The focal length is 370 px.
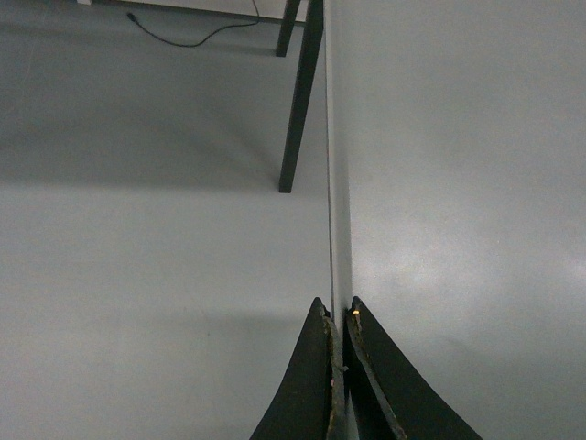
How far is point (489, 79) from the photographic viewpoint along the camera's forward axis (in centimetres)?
14.6

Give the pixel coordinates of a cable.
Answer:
[190, 45]

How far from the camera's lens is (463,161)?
0.427ft

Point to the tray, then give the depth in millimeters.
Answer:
(459, 182), 126 millimeters

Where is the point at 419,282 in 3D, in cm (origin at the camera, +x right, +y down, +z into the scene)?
(3.6, 1.6, 11.1)

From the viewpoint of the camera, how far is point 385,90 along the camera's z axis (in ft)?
0.44

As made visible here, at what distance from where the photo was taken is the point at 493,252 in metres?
0.12

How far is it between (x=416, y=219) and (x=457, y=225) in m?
0.01

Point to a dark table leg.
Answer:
(303, 101)

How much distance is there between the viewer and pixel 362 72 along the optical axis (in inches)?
5.28

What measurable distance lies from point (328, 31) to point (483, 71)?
0.220 feet

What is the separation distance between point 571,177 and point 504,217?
36mm

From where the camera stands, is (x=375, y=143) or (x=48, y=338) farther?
(x=48, y=338)

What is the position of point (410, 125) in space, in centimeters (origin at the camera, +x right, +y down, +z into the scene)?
(3.9, -3.7, 13.1)

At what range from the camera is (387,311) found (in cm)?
10.7

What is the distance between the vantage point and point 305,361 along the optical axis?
0.239 feet

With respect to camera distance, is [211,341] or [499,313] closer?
[499,313]

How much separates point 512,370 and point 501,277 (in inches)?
1.09

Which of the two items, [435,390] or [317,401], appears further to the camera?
[435,390]

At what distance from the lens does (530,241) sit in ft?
0.40
